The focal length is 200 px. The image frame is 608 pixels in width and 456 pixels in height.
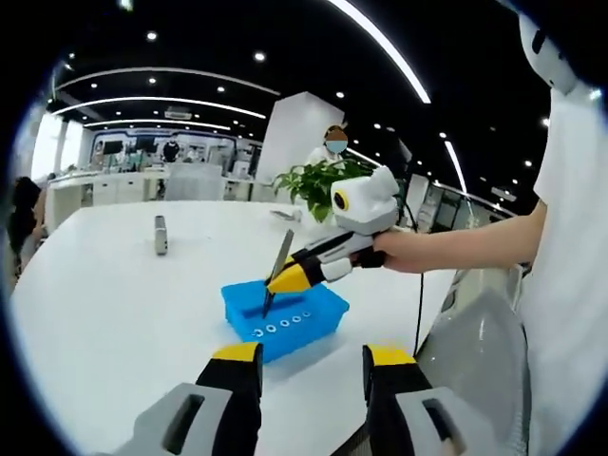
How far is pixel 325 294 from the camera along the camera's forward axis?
343mm

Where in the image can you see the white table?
[115, 304]

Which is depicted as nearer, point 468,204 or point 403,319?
point 403,319

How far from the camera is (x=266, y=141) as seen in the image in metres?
3.230

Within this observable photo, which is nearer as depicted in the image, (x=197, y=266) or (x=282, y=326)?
(x=282, y=326)

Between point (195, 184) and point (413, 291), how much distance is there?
1.626 m

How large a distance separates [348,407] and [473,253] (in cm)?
24.5

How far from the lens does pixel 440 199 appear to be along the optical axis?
171.23 inches

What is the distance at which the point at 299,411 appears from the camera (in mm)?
168

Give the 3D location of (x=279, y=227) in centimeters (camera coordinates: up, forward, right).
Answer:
(8.1, 80.7, -14.3)

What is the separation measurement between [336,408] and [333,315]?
0.449ft

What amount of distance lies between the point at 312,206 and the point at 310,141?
2.576 m

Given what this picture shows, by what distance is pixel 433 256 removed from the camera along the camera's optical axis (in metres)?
0.220

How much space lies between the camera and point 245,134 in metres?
4.095

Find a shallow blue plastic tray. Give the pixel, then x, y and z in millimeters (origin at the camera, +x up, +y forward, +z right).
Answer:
(323, 302), at (-97, 344, 15)

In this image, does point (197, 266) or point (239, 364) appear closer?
point (239, 364)

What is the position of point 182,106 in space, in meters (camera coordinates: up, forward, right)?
(3.357, 3.094, -3.148)

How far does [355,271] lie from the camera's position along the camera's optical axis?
57.3 centimetres

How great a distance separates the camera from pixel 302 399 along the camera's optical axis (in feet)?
0.608
